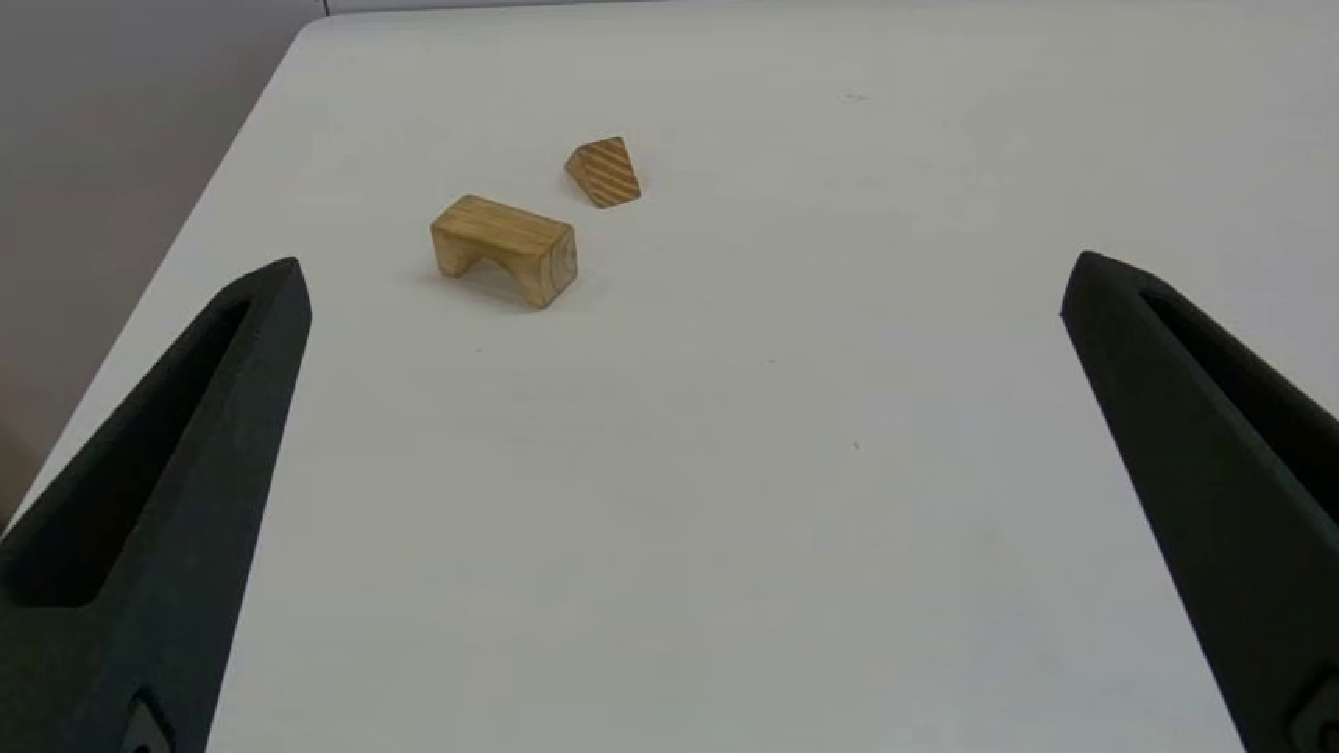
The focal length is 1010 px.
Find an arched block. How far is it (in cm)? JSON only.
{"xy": [505, 247], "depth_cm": 44.7}
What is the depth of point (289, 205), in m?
0.53
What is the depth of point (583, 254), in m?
0.49
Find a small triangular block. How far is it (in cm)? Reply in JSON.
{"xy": [604, 172], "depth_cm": 52.0}
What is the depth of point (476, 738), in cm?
30.6
